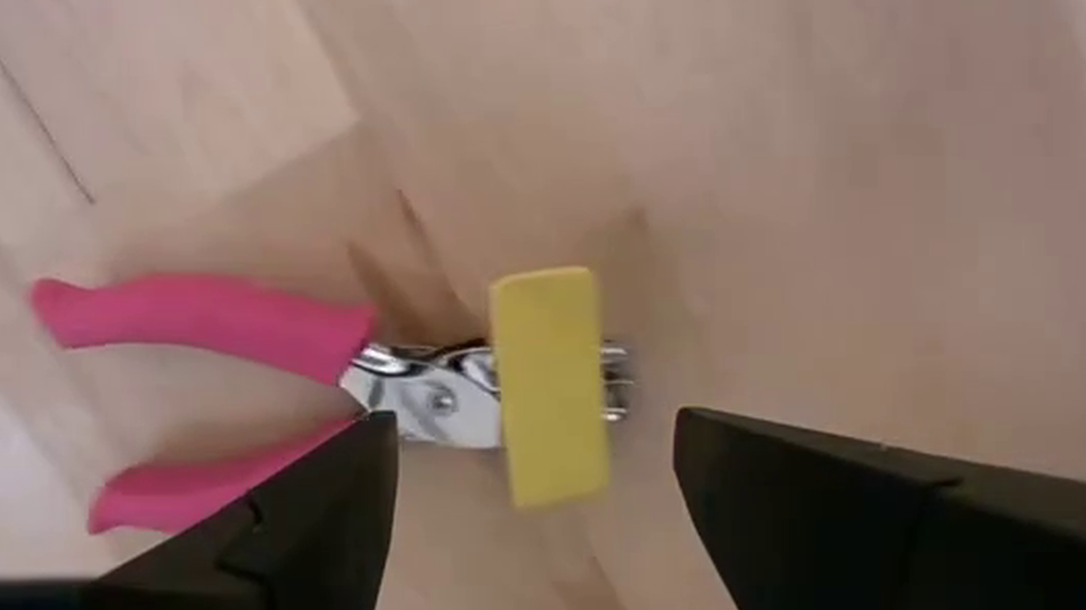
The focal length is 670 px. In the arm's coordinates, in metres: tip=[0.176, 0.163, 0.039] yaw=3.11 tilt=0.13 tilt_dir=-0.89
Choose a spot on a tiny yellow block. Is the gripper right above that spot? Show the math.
Tiny yellow block: pixel (547, 339)
Going straight down, the gripper lands at: (544, 380)
Offset right in the picture ≈ 0.001 m
Offset up in the picture ≈ 0.009 m
Picture right, in the arm's axes = (cos(yaw), sin(yaw)) = (cos(3.11), sin(3.11)) = (-1.000, 0.032)
Picture up, in the arm's axes = (-sin(yaw), cos(yaw)) = (-0.032, -1.000)
Move = offset right * picture right + offset up * picture up = 0.001 * (-1.000, 0.032) + 0.009 * (-0.032, -1.000) = (-0.001, -0.009) m
Goal = tip + move = (0.176, 0.163) + (-0.001, -0.009) = (0.175, 0.154) m
Length of the move = sqrt((-0.001)^2 + (-0.009)^2) = 0.009 m
Lined up (within 0.02 m)? 0.009 < 0.02, so yes
